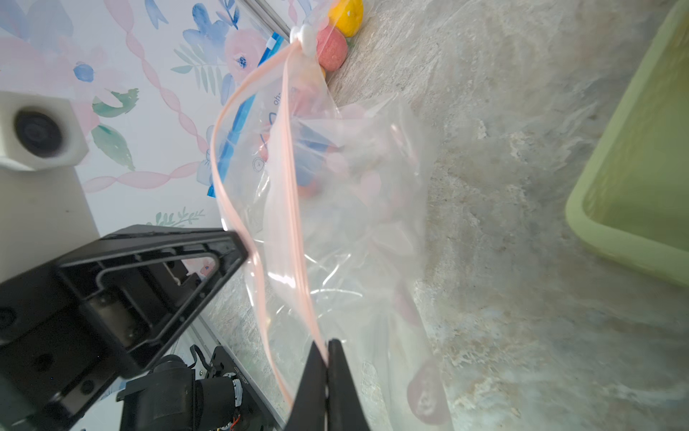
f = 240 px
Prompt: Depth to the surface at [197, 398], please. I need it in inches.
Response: Around 13.3 inches.

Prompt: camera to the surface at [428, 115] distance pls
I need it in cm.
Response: I'd say 31.2 centimeters.

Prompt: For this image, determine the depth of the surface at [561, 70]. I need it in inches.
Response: About 9.1 inches from the camera.

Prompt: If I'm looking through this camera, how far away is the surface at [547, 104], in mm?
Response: The depth is 230 millimeters.

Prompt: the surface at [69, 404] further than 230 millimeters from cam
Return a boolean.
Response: false

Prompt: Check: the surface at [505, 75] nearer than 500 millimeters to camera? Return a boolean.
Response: true

